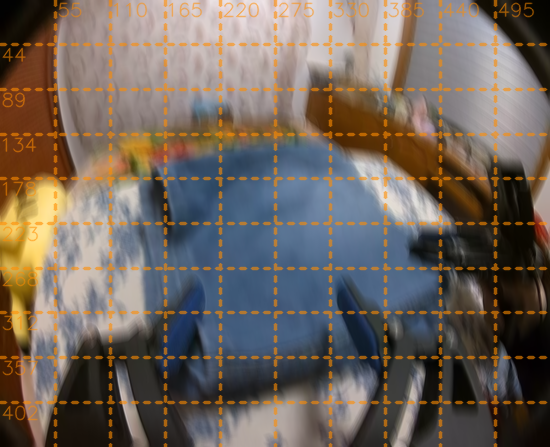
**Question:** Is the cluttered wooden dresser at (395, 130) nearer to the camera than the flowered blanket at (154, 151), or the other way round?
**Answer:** the flowered blanket

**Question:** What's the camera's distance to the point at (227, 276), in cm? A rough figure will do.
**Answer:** approximately 16 cm

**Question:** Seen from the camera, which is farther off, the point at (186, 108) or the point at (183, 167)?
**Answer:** the point at (186, 108)

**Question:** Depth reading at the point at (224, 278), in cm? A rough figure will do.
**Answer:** approximately 16 cm

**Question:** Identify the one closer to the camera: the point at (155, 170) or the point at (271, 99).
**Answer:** the point at (155, 170)

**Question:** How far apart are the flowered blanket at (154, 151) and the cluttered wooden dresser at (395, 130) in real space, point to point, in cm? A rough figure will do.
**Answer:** approximately 144 cm

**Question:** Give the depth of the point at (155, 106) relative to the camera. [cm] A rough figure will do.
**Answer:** approximately 138 cm

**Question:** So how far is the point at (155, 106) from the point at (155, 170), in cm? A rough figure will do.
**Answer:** approximately 176 cm

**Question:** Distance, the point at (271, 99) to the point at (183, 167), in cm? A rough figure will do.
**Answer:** approximately 192 cm

